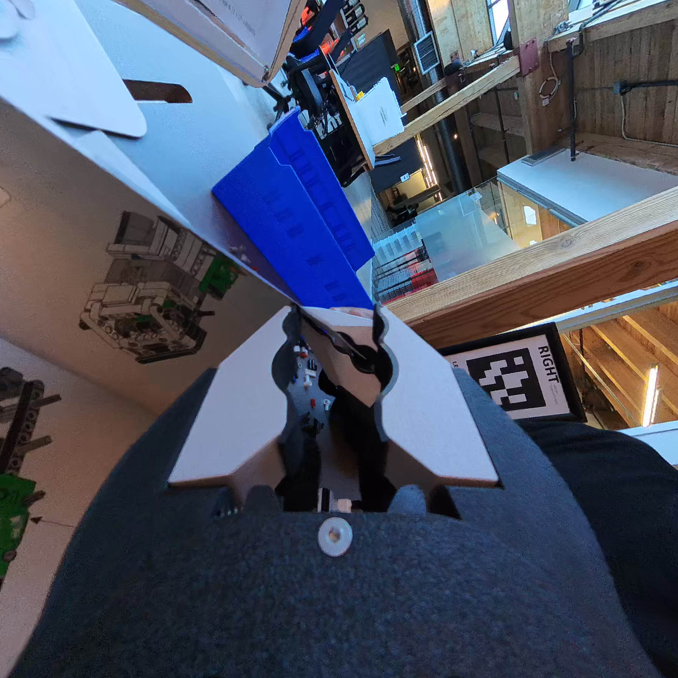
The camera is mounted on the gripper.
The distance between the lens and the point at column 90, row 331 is 6.1 inches.
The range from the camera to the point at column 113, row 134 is 9.6 inches.
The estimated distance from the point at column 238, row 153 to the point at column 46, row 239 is 15.1 inches.
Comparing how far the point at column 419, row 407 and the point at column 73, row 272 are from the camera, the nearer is the point at column 419, row 407.
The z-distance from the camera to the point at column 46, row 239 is 4.9 inches.
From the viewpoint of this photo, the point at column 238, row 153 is 16.8 inches away.
